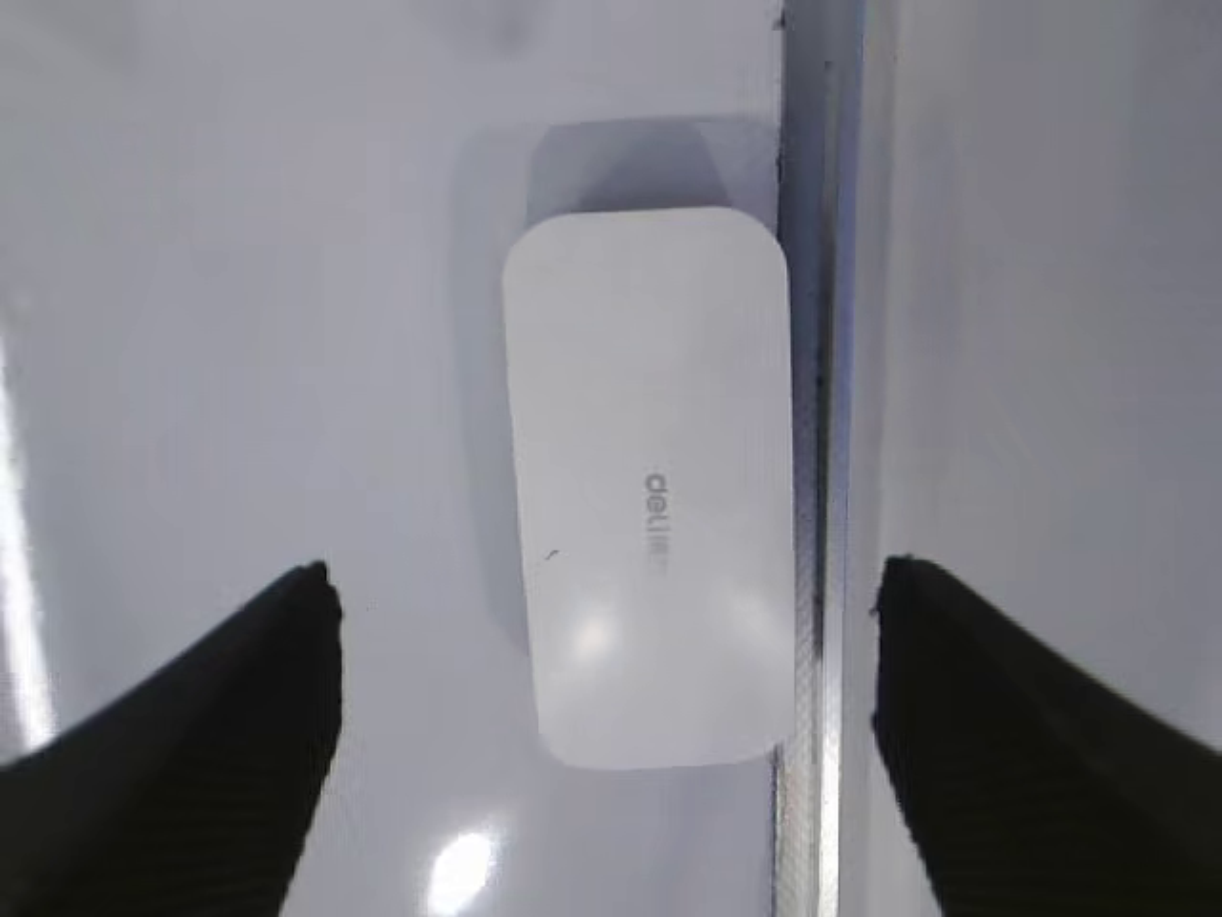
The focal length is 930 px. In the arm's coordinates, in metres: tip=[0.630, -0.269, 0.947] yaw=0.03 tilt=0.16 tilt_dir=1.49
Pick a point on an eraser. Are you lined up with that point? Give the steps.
Eraser: pixel (650, 488)
Spot straight below the gripper: (590, 421)
Error right in the picture ≈ 0.015 m
Error up in the picture ≈ -0.016 m
Picture right, in the arm's axes = (cos(yaw), sin(yaw)) = (cos(0.03), sin(0.03)) = (1.000, 0.030)
Picture up, in the arm's axes = (-sin(yaw), cos(yaw)) = (-0.030, 1.000)
Move = error right · picture right + error up · picture up = 0.015 · (1.000, 0.030) + (-0.016) · (-0.030, 1.000) = (0.015, -0.016) m
Target = tip + move = (0.630, -0.269) + (0.015, -0.016) = (0.645, -0.285) m
Distance to move = √(0.015² + (-0.016)²) = 0.022 m
Lined up (within 0.02 m)? 0.022 ≥ 0.02, so no
